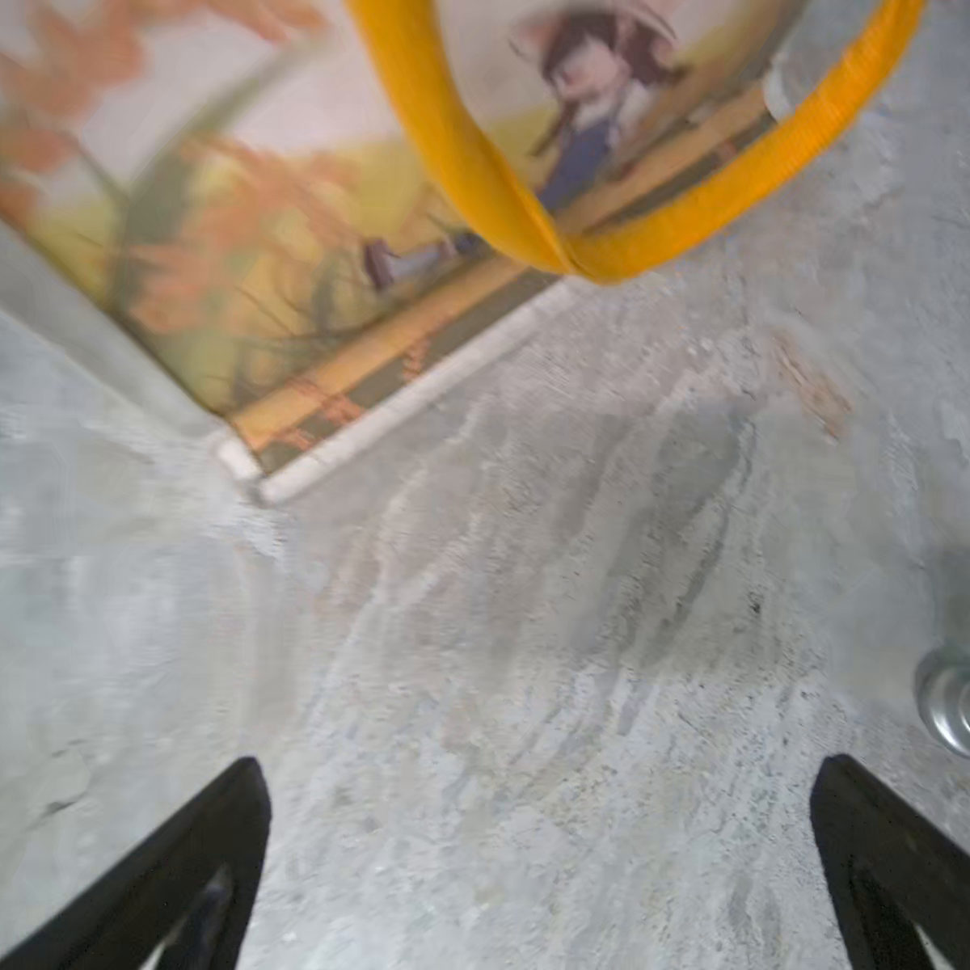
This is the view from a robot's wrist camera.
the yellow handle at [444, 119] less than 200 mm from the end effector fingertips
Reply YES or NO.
YES

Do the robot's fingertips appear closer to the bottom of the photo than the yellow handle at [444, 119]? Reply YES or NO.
YES

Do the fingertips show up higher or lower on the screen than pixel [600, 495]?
lower

